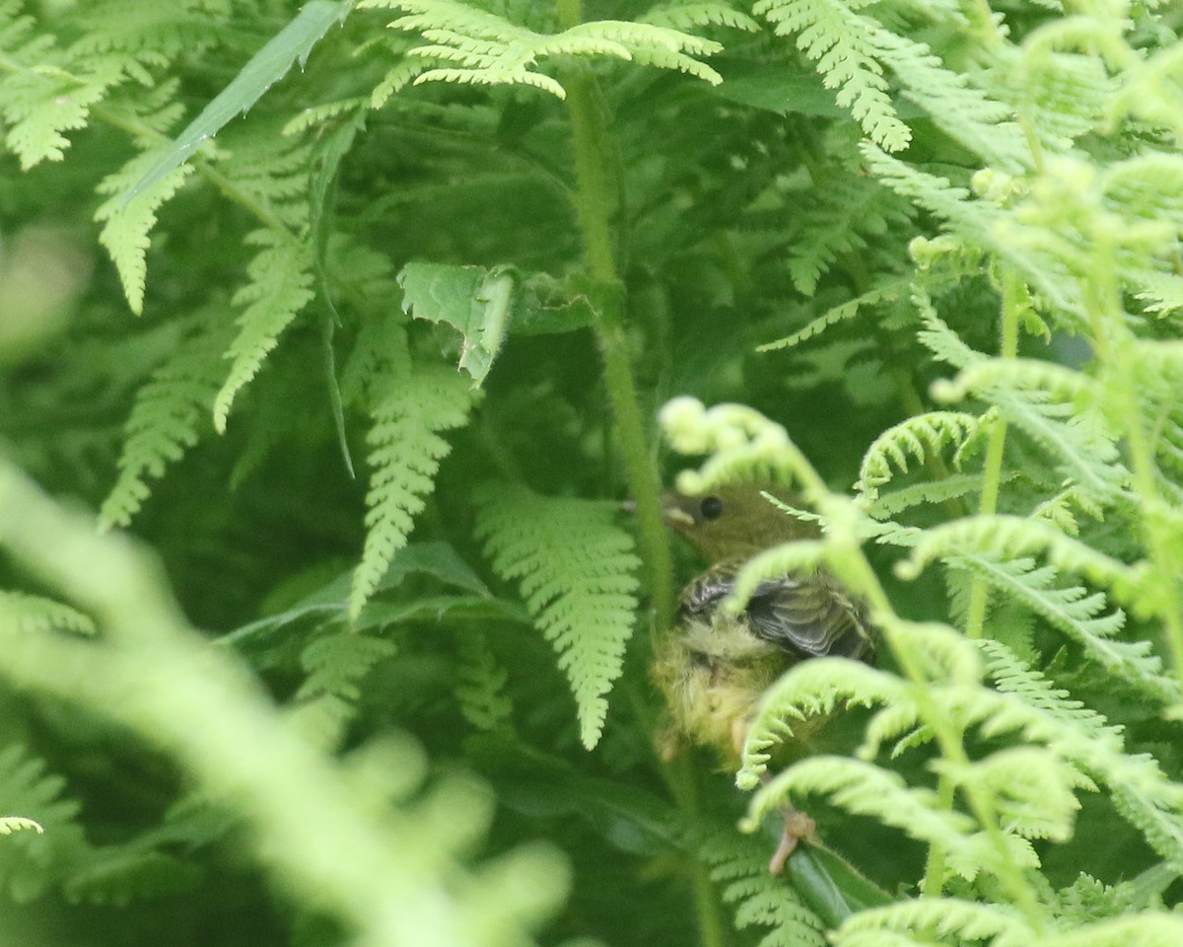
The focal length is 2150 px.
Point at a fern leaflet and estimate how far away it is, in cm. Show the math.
Position in the image: (569, 586)
Edges: (521, 489), (597, 740)
Size in pixels = √((597 - 521)² + (740 - 489)²) = 262 px
Actual size ≈ 6.0 cm
Depth = focal length × actual size / size in pixels = 2150 × 6.0 / 262 = 49.2 cm
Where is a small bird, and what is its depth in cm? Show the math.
Position in the image: (752, 637)
Edges: (745, 484), (774, 871)
Size in pixels = √((774 - 745)² + (871 - 484)²) = 388 px
Actual size ≈ 10.1 cm
Depth = focal length × actual size / size in pixels = 2150 × 10.1 / 388 = 56.0 cm
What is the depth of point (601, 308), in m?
0.493
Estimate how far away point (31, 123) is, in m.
0.488
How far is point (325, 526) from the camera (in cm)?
60.6
